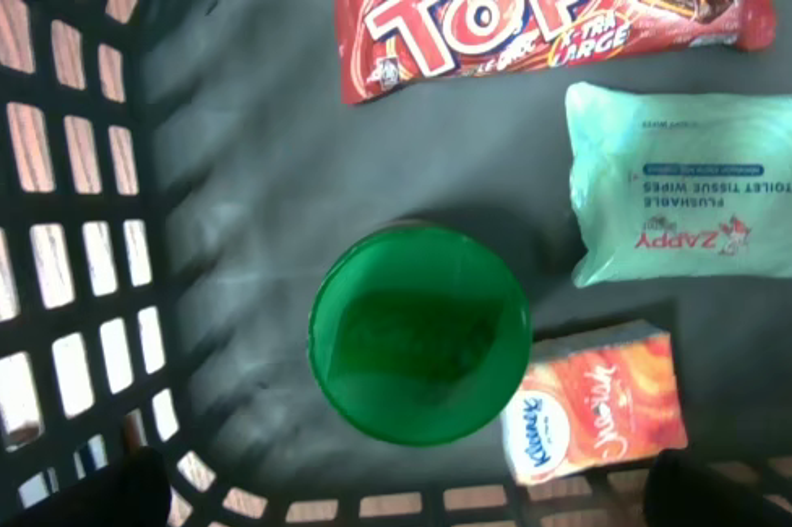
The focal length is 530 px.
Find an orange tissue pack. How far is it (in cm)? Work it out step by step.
Position in the image: (593, 404)
Edge pixels: (502, 420), (675, 384)
Size in the image = √((675 − 502)² + (420 − 384)²) = 177 px
Actual size ≈ 7.4 cm
Distance = focal length × actual size / size in the image = 530 × 7.4 / 177 = 22.2 cm
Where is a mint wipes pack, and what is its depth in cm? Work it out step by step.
Position in the image: (724, 185)
Edge pixels: (727, 94), (727, 274)
Size in the image = 274 − 94 = 180 px
Actual size ≈ 7.4 cm
Distance = focal length × actual size / size in the image = 530 × 7.4 / 180 = 21.8 cm
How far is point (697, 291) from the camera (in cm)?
23.7
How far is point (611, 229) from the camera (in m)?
0.213
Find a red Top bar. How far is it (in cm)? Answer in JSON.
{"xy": [546, 39], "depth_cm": 21.1}
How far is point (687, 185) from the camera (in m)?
0.210
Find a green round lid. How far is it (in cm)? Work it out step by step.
Position in the image: (419, 331)
Edge pixels: (309, 336), (531, 336)
Size in the image = 531 − 309 = 222 px
Actual size ≈ 6.6 cm
Distance = focal length × actual size / size in the image = 530 × 6.6 / 222 = 15.8 cm
